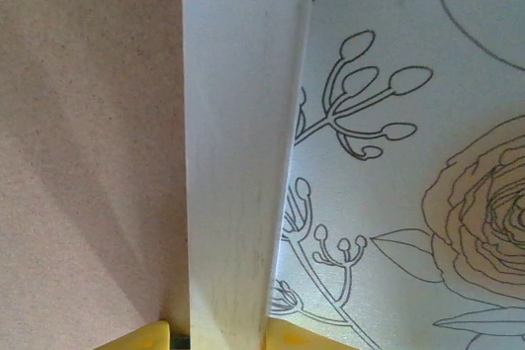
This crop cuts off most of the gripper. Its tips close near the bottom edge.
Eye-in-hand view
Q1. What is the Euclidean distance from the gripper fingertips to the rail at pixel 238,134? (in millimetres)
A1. The fingertips are 52mm from the rail at pixel 238,134.

